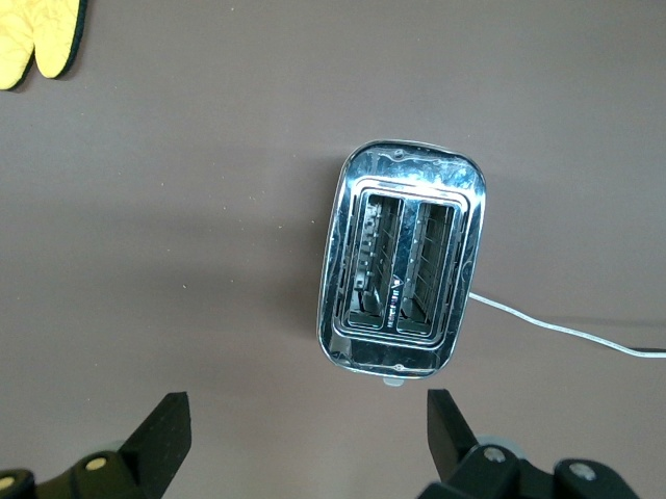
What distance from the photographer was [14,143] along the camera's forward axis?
0.584 meters

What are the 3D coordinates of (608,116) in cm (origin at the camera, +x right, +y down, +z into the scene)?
(38.5, -19.0, 56.3)

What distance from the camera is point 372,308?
494 mm

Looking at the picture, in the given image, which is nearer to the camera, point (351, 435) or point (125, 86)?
point (125, 86)

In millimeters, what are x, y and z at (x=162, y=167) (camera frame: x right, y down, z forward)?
(-252, -122, 585)

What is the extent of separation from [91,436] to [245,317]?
0.331 meters

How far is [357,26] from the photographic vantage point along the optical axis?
55.4 centimetres

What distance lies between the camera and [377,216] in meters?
0.482

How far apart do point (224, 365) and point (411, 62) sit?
0.528 metres

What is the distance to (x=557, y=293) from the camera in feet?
1.971

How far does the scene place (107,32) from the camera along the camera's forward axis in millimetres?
561

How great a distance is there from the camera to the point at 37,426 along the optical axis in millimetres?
650

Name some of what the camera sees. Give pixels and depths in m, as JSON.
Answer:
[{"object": "toaster", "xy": [403, 270], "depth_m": 0.419}]

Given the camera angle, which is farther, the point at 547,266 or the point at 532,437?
the point at 532,437

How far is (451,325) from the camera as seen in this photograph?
432 millimetres

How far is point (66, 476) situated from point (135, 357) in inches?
23.33

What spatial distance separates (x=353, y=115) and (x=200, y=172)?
0.235m

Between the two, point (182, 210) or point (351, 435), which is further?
point (351, 435)
